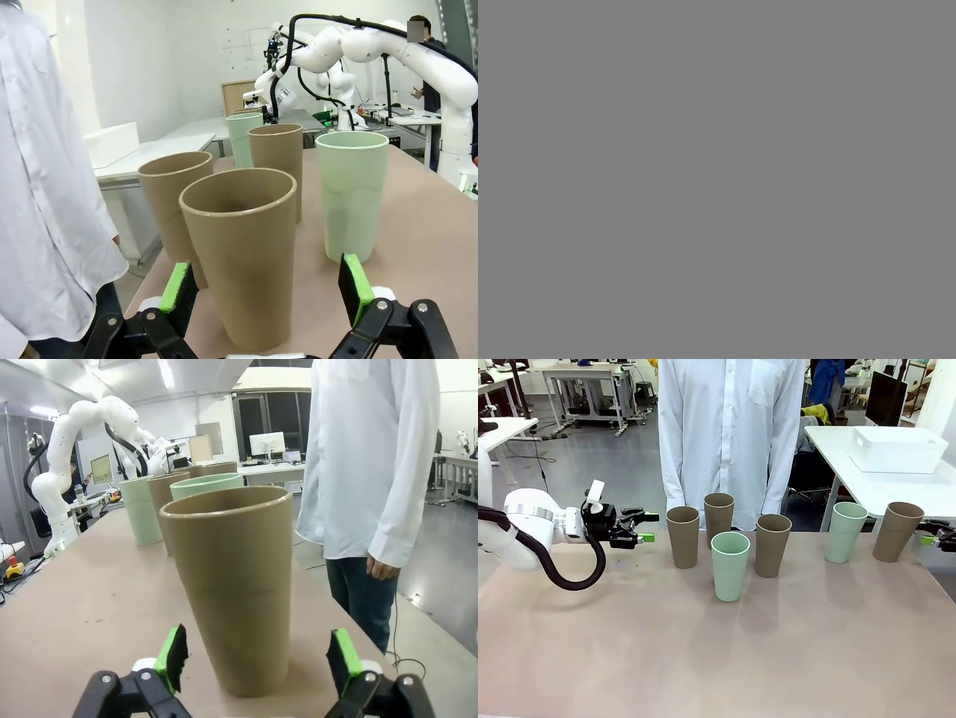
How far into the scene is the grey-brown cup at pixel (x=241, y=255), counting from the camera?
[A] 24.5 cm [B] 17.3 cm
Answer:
[B] 17.3 cm
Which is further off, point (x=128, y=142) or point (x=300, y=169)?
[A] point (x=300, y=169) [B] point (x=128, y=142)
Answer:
[B] point (x=128, y=142)
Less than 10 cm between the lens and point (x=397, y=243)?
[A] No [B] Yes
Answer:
[A] No
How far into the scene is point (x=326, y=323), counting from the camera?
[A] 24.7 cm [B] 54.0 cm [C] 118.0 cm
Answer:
[A] 24.7 cm
